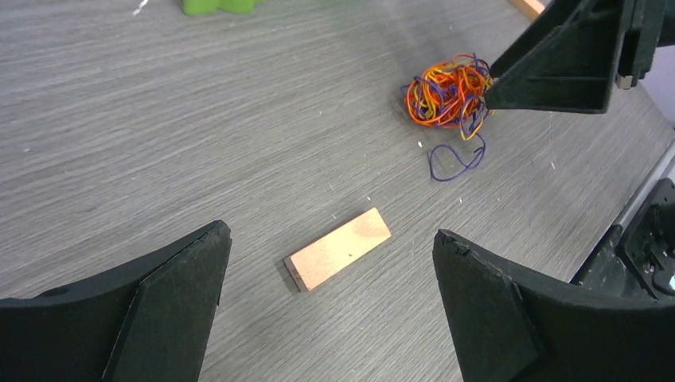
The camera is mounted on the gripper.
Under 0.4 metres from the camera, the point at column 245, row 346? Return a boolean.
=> True
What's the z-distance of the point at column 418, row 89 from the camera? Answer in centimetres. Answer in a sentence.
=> In camera coordinates, the point at column 418, row 89 has a depth of 30.5 centimetres.
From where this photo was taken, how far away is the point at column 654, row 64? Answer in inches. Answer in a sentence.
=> Seen from the camera, the point at column 654, row 64 lies at a depth of 22.9 inches.
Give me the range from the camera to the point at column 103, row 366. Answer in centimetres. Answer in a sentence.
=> The point at column 103, row 366 lies at roughly 6.9 centimetres from the camera.
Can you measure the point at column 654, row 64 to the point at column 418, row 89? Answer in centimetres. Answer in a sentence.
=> The estimated distance from the point at column 418, row 89 to the point at column 654, row 64 is 55.9 centimetres.
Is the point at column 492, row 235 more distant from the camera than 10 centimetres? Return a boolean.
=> True
